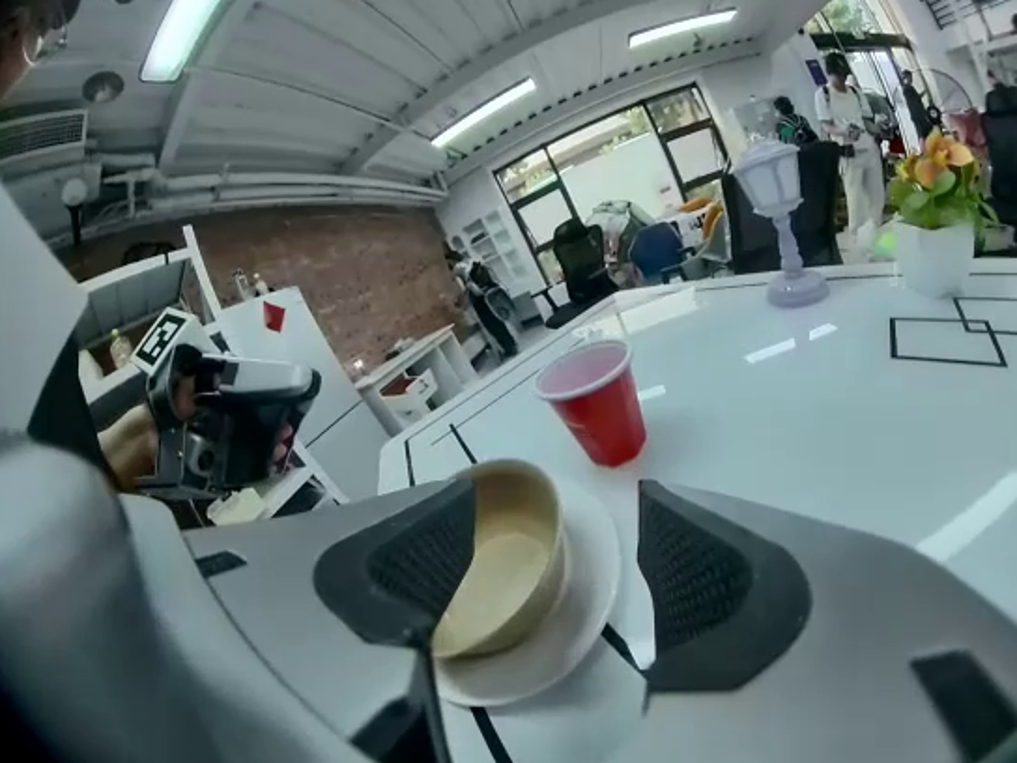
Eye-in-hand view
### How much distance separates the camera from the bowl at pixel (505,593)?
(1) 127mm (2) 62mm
(1)

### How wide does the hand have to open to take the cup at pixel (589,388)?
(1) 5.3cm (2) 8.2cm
(1)

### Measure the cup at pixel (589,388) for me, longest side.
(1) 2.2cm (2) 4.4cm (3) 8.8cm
(3)

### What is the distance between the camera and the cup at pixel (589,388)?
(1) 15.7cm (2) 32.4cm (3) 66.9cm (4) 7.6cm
(1)

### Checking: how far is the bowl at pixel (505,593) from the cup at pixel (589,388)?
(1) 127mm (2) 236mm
(1)

